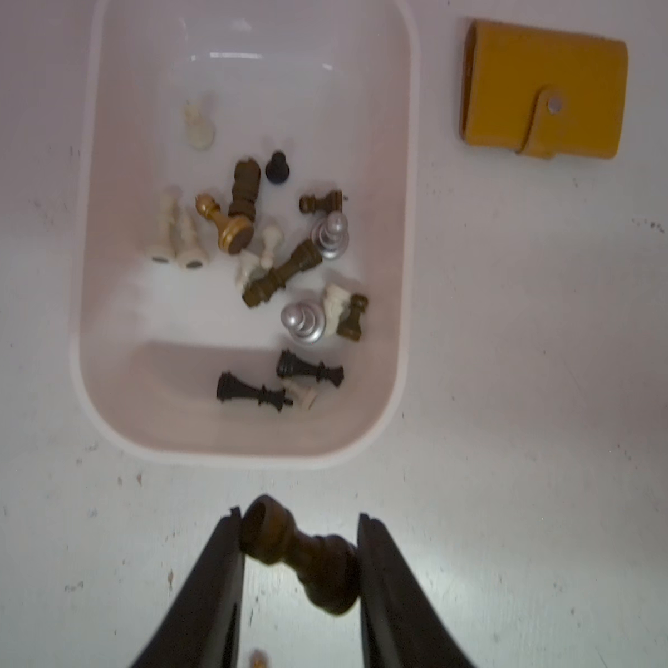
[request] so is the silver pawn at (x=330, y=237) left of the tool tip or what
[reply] No
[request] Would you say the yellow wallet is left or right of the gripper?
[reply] Right
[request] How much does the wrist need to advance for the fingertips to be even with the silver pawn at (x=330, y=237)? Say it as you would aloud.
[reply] Seventeen centimetres
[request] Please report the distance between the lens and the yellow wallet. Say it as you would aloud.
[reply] Twenty-four centimetres
